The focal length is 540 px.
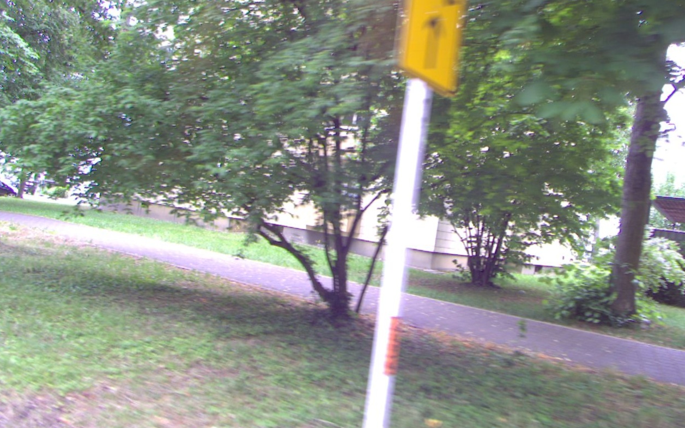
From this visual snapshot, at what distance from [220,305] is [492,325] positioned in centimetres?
403

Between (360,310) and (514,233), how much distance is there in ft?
11.5

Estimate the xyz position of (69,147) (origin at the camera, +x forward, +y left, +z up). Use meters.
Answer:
(5.76, 2.75, 0.64)

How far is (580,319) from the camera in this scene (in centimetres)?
962

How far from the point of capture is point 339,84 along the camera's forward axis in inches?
127

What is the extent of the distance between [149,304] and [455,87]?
222 inches

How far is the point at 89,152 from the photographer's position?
6.80 meters

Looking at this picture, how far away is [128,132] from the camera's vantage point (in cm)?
631

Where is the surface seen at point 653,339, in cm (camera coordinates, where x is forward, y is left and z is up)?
(850, -519, -201)

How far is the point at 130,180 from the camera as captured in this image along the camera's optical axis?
244 inches

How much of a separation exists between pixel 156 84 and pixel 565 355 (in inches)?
223

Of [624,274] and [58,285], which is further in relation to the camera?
[624,274]

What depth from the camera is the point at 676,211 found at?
16779 millimetres

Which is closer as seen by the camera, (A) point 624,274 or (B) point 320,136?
(B) point 320,136

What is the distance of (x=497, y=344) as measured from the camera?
22.0ft

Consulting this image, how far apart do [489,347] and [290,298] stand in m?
3.40

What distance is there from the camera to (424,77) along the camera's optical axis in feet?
7.57

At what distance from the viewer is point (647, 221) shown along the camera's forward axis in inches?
371

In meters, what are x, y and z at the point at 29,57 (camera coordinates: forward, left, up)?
(24.48, 13.22, 6.34)

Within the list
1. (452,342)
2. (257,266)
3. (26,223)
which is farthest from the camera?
(26,223)

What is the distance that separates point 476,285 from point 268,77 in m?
11.5

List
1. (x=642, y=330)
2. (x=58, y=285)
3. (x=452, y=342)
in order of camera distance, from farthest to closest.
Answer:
(x=642, y=330)
(x=58, y=285)
(x=452, y=342)
